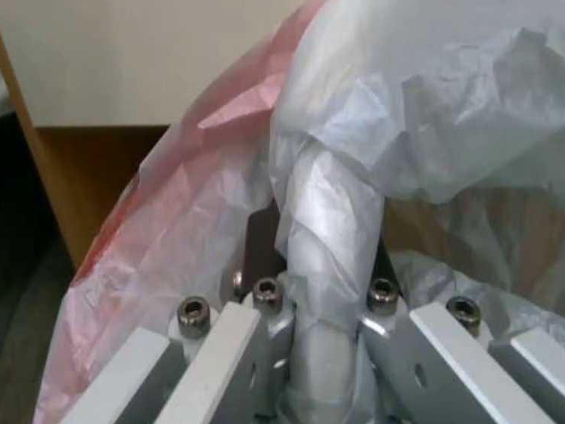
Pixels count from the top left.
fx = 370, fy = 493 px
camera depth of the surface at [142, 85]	297 mm
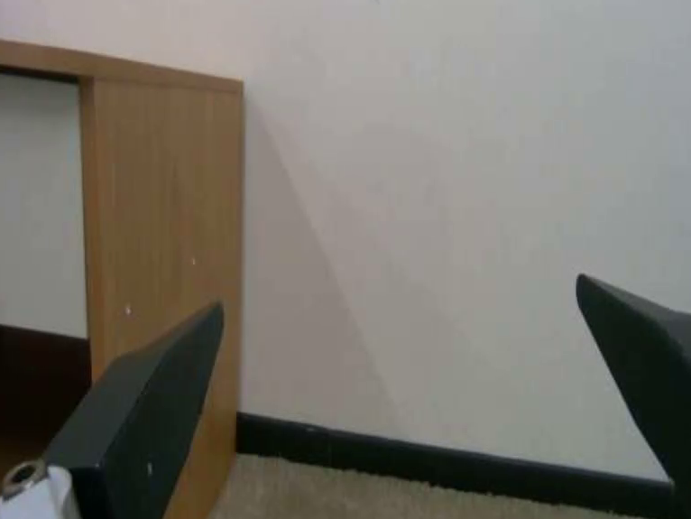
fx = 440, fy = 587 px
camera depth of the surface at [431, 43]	588 mm
